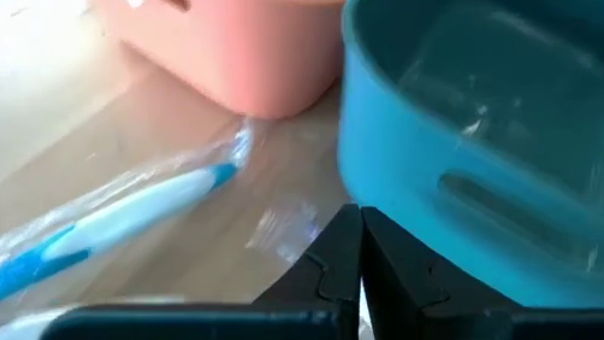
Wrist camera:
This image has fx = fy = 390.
Q1. the depth at the blue-tinted toothbrush at [116, 220]?
A1. roughly 142 mm

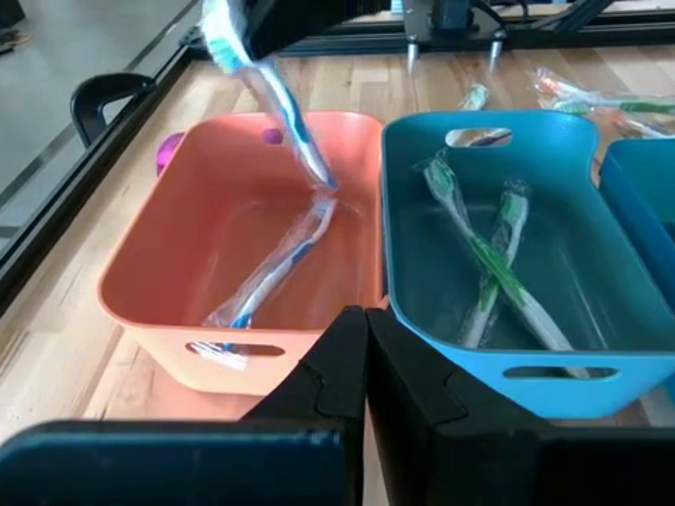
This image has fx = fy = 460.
Q2. the depth at the orange bin at [173, 241]?
A2. roughly 292 mm

